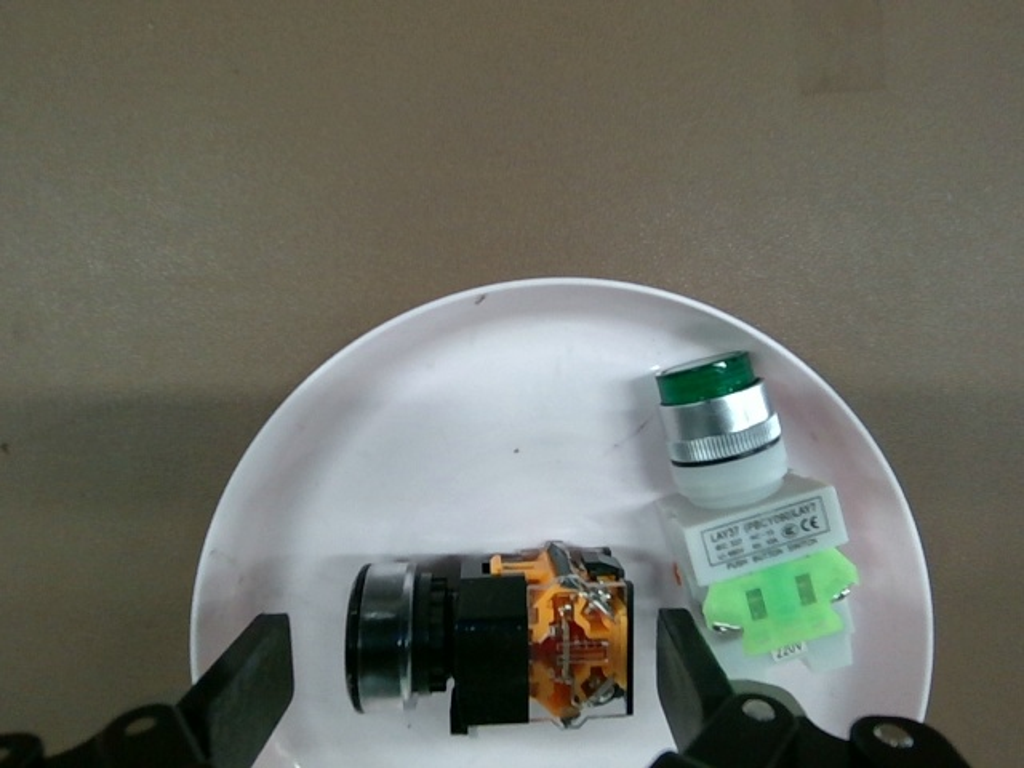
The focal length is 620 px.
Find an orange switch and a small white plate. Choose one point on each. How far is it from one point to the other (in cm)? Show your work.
Orange switch: pixel (512, 648), depth ≈ 14.2 cm
Small white plate: pixel (479, 399), depth ≈ 16.6 cm
Difference in the image plane ≈ 5.8 cm
Depth difference = 16.6 - 14.2 = 2.4 cm
Total distance = sqrt(difference in the image plane^2 + depth difference^2) = sqrt(5.8^2 + 2.4^2) = 6.3 cm
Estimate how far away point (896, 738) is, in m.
0.094
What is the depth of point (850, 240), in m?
0.169
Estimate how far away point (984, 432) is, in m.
0.172
